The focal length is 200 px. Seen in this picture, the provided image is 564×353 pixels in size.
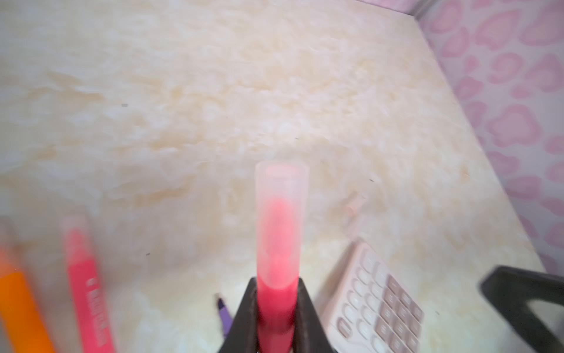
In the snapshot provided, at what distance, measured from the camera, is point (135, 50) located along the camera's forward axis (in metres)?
0.229

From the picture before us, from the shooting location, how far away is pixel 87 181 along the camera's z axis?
0.176 meters

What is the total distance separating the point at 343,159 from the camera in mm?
293

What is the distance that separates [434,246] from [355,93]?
264 mm

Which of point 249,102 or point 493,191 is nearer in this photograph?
point 249,102

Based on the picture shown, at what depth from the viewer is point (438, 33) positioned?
0.543 m

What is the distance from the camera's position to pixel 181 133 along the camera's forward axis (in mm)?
219

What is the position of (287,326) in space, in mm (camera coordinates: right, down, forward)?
(4, 48, 67)

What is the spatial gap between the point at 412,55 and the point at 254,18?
398mm

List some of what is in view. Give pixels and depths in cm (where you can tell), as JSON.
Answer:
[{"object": "clear cap", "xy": [280, 183]}, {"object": "pink-red pen", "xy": [276, 302], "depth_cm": 6.8}]

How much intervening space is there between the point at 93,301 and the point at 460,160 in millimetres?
591

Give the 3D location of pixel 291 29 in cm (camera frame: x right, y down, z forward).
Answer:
(3.0, -23.7, 34.2)

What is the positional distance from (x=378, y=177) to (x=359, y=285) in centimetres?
15.8

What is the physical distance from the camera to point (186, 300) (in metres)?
0.175

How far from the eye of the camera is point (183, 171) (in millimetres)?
207

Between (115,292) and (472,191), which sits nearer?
(115,292)

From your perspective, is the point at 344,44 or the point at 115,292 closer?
the point at 115,292

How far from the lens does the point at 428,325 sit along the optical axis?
25.8 cm
